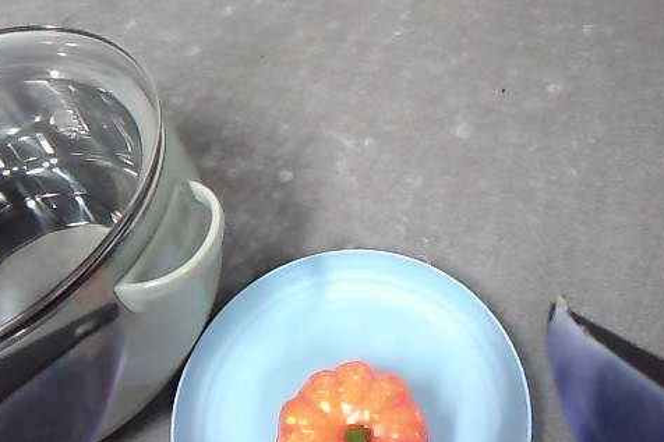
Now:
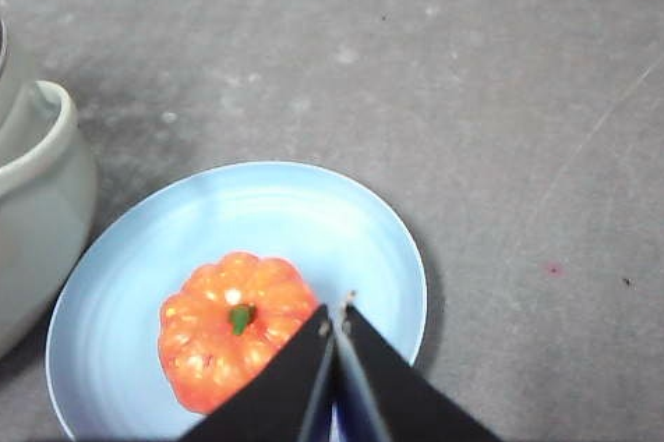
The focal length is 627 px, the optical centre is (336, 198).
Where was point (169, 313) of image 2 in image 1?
[289, 421]
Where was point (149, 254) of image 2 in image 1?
[264, 328]
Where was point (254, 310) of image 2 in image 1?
[368, 433]
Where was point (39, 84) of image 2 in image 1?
[190, 182]
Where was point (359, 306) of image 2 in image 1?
[459, 420]
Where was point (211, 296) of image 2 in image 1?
[328, 410]
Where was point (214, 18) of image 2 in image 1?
[333, 69]
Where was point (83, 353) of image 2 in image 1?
[201, 424]
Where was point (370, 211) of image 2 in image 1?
[478, 320]
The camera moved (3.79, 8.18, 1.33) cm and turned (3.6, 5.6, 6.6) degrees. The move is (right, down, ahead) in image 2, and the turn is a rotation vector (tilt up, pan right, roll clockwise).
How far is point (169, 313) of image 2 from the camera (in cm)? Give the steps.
Match in image 1: (289, 421)
Lens distortion: small
With the camera's turn undone = (289, 421) rotated by (-3.6, -5.6, -6.6) degrees = (254, 477)
Shift in y = 477 - 313 = 164 px
Pixels from centre = 477 - 198 = 279 px
Depth = (focal length · move down - pixels from centre · move ahead) / shift = (627 · 8.18 - 279 · 1.33) / 164 = (5128.86 - 371.07) / 164 = 4757.79 / 164 = 29.0 cm
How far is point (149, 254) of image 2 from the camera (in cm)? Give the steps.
Match in image 1: (264, 328)
Lens distortion: small
With the camera's turn undone = (264, 328) rotated by (-3.6, -5.6, -6.6) degrees = (218, 383)
Shift in y = 383 - 254 = 129 px
Pixels from centre = 383 - 198 = 185 px
Depth = (focal length · move down - pixels from centre · move ahead) / shift = (627 · 8.18 - 185 · 1.33) / 129 = (5128.86 - 246.05) / 129 = 4882.81 / 129 = 37.9 cm
